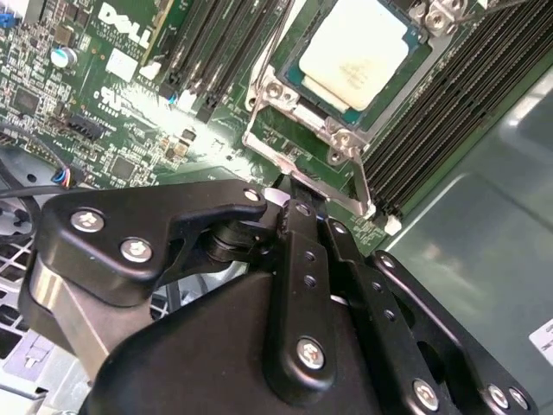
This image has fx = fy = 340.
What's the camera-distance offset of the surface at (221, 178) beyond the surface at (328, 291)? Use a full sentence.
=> The camera's distance to the surface at (221, 178) is greater than its distance to the surface at (328, 291) by 0.122 meters.
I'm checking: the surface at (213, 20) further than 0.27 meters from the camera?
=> No.
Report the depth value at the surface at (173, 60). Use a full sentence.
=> The surface at (173, 60) appears at a camera distance of 0.169 meters.
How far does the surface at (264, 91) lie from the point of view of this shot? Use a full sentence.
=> From the lens, the surface at (264, 91) is about 0.179 meters away.
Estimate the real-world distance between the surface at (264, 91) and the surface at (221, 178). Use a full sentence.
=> The surface at (264, 91) and the surface at (221, 178) sit about 0.059 meters from each other.
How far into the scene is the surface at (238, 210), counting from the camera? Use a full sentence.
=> The range from the camera to the surface at (238, 210) is 0.109 meters.
